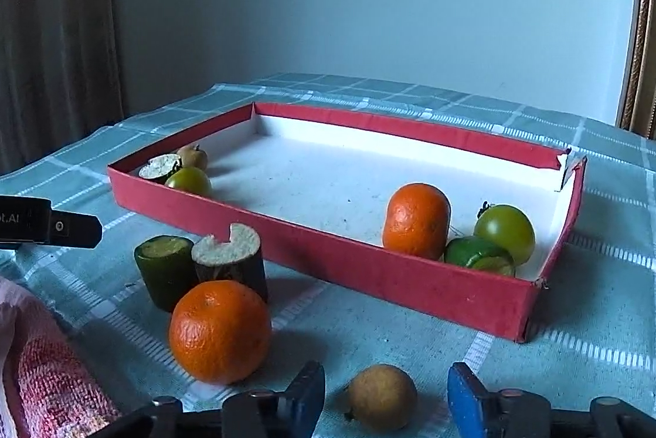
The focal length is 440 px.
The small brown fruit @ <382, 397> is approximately 2.6 cm in width.
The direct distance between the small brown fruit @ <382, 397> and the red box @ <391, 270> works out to 7.4 cm.
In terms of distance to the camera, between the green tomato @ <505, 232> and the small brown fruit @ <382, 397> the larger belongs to the green tomato.
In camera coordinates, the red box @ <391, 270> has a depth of 20.7 cm.
